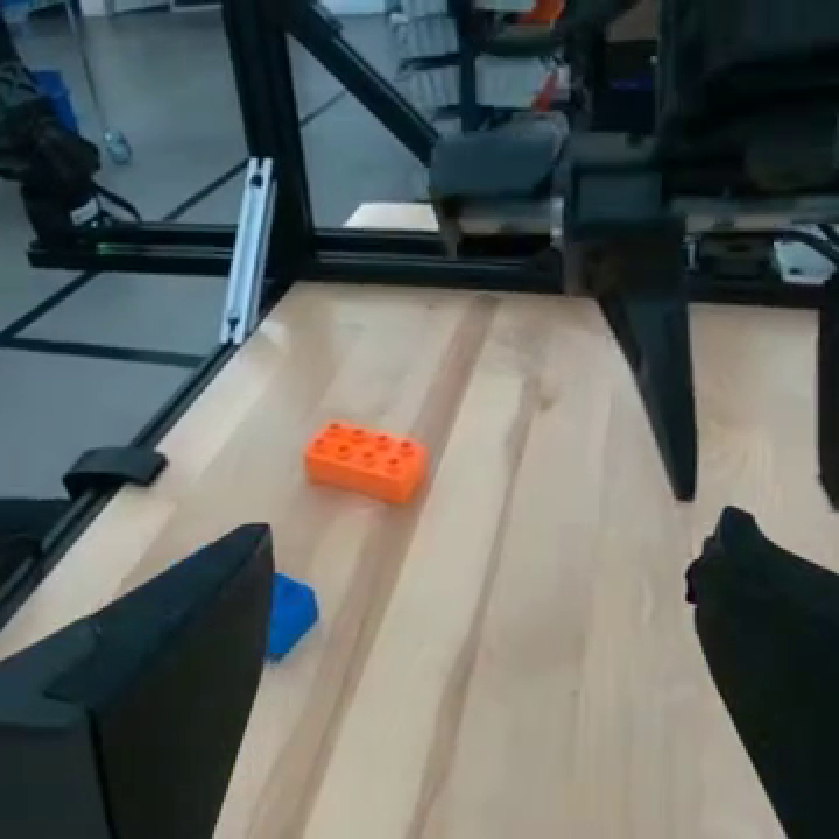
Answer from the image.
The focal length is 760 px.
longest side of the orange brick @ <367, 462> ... 6.6 cm
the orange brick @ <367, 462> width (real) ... 3.5 cm
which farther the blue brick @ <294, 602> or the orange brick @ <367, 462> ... the orange brick
